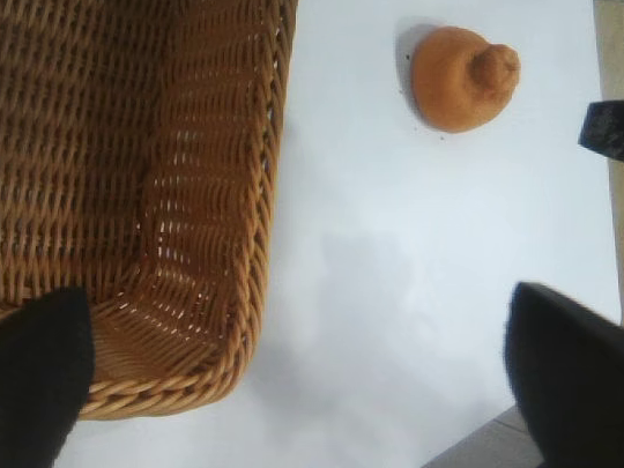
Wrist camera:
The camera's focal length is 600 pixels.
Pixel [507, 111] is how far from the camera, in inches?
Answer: around 21.5 in
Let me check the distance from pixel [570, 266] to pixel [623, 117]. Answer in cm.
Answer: around 38.3 cm
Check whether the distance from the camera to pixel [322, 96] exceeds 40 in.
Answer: no
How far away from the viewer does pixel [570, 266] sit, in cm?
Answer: around 61.8 cm
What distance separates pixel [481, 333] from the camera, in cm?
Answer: around 52.9 cm
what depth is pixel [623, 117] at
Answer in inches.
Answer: around 10.5 in
